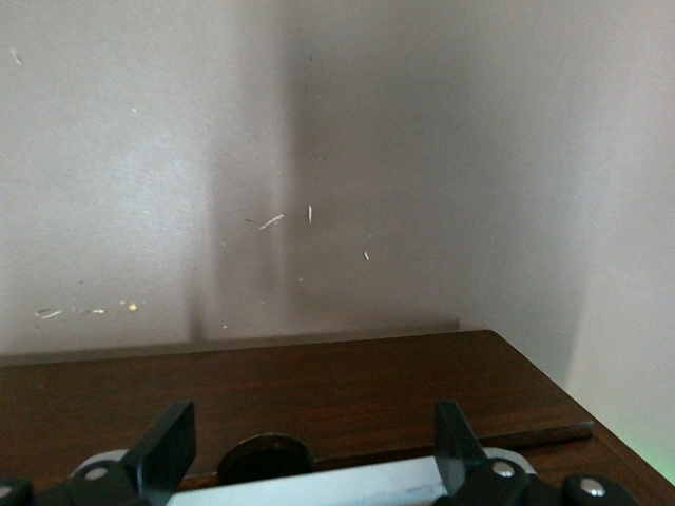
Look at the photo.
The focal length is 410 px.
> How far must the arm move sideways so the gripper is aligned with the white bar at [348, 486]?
right 1.3 cm
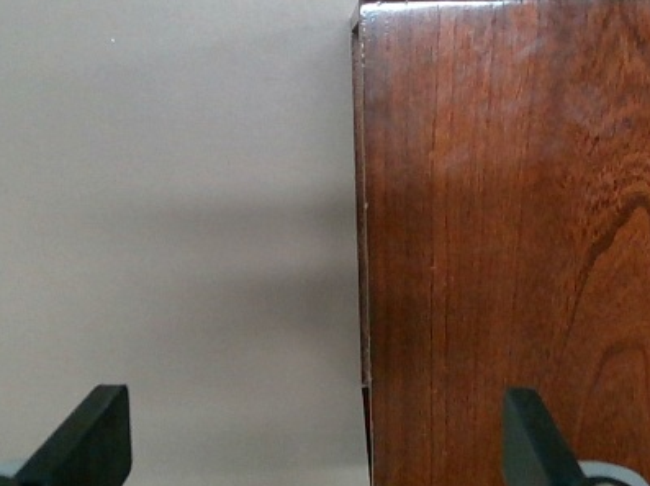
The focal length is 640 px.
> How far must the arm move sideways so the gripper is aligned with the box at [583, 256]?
right 13.9 cm
